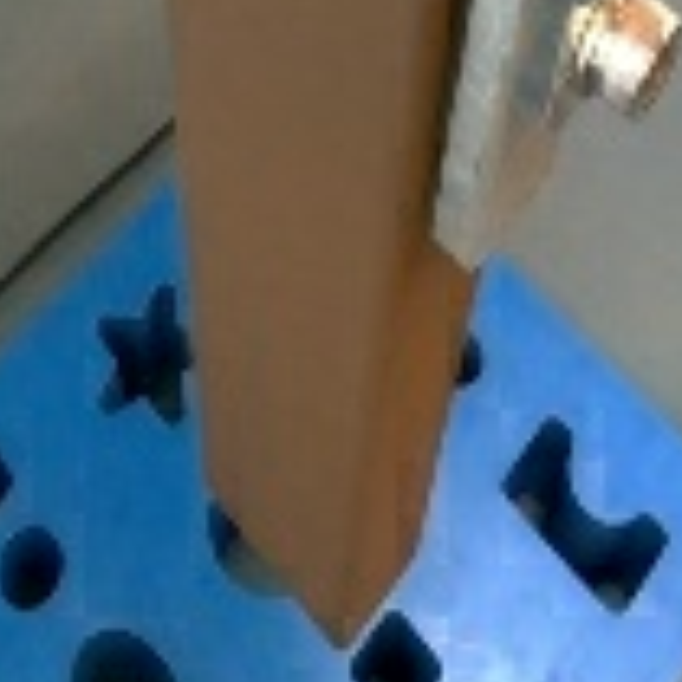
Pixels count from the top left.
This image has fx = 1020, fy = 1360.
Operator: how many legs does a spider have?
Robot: Eight
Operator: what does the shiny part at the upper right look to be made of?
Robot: Metal
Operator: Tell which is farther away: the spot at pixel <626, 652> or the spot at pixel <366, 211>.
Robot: The spot at pixel <626, 652>.
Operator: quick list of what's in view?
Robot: Brown block, blue board with cutouts, metal part, grey surface
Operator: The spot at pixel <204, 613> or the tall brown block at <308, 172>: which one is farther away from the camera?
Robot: The spot at pixel <204, 613>.
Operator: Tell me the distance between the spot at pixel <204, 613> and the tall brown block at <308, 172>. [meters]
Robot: About 0.212 meters.
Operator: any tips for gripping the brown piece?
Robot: Grip opposite flat sides, keep it upright
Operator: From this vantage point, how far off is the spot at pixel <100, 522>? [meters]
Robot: About 0.341 meters.
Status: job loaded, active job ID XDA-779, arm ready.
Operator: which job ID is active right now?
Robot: The active job ID is XDA-779.
